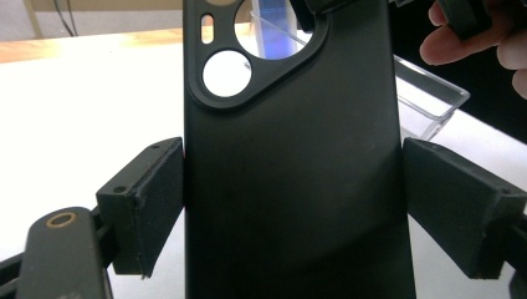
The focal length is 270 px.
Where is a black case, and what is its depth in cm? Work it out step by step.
Location: (297, 223)
Edge pixels: (185, 149), (400, 149)
Span in pixels = 400 − 185 = 215 px
True span ≈ 7.5 cm
Distance from the camera = focal length × true span ÷ span in pixels = 270 × 7.5 ÷ 215 = 9.4 cm
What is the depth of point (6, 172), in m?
0.20
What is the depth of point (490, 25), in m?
0.11
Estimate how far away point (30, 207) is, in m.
0.18
